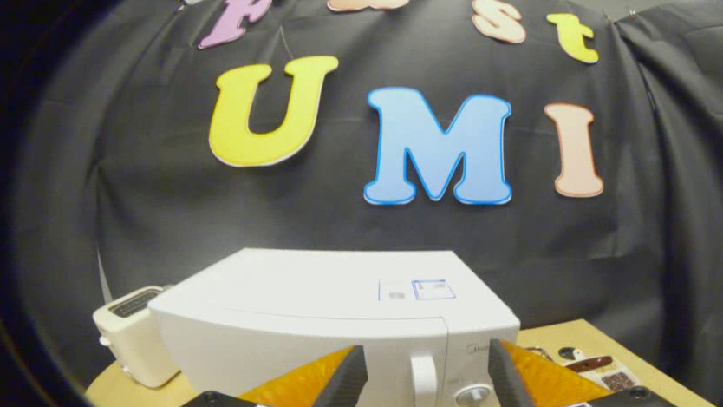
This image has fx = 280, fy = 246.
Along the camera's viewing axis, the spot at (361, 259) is 45.6 centimeters out.
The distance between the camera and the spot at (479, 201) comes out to 60.1 centimeters.
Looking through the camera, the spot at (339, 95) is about 63.4 centimeters away.
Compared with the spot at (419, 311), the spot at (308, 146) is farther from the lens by 37.1 centimeters.
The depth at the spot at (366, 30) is 63.9 centimeters.
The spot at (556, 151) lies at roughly 58.3 centimeters from the camera.
